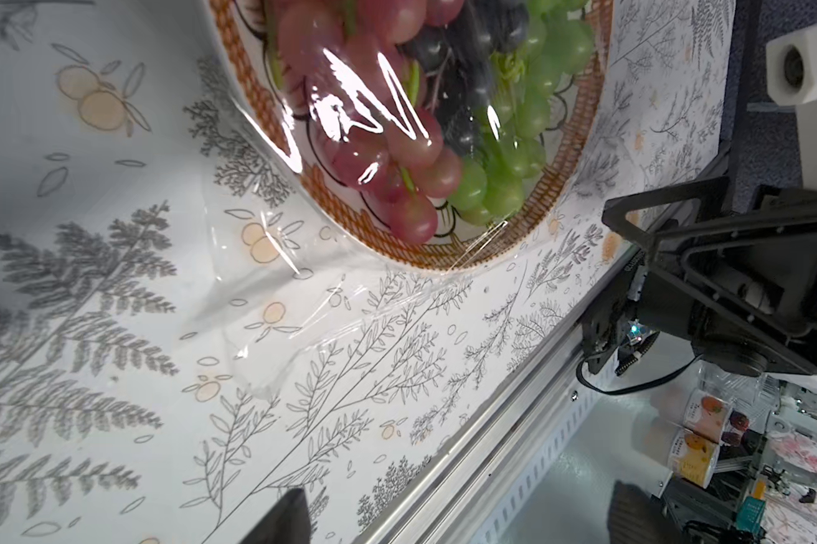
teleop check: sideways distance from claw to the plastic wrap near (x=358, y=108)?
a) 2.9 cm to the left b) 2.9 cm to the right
a
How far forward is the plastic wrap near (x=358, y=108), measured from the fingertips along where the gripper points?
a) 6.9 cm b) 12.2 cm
a
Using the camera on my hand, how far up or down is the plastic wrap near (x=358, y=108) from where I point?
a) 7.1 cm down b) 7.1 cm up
b
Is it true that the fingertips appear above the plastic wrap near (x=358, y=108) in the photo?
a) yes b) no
b
